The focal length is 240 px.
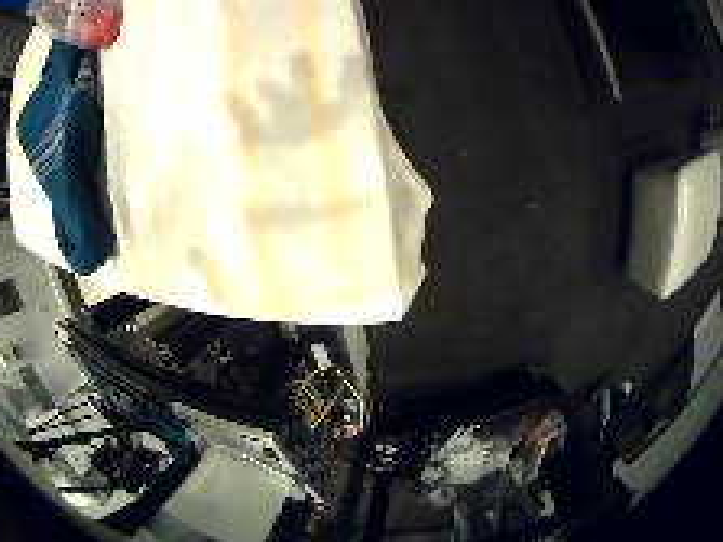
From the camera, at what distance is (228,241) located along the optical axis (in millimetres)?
188

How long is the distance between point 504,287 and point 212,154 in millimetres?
965

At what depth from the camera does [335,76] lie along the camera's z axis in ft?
0.410

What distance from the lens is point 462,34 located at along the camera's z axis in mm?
508

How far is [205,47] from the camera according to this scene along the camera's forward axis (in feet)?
0.391

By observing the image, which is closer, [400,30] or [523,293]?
[400,30]

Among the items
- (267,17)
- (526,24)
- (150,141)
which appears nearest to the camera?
(267,17)

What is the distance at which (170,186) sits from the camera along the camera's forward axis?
177mm

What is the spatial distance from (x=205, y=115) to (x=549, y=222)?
1005 mm

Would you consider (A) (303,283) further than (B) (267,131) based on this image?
Yes

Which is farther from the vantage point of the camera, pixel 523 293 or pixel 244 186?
pixel 523 293

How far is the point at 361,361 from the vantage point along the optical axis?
72.8 cm

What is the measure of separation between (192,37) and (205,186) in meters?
0.143

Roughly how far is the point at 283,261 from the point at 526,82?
37.14 inches

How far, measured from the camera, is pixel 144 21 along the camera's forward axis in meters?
0.103

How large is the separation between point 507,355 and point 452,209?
27.84 inches

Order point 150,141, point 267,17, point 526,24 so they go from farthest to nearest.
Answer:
1. point 526,24
2. point 150,141
3. point 267,17

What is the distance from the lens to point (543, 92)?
570 millimetres

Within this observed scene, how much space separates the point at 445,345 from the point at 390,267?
0.917 metres

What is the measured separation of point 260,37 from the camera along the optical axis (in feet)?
0.376

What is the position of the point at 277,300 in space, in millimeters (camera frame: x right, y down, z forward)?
(-68, 27, 203)

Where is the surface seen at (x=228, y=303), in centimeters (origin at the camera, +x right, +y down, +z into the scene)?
(-11.8, 3.7, 21.4)

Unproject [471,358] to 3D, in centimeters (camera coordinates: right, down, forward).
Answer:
(44.4, 39.1, 100.8)
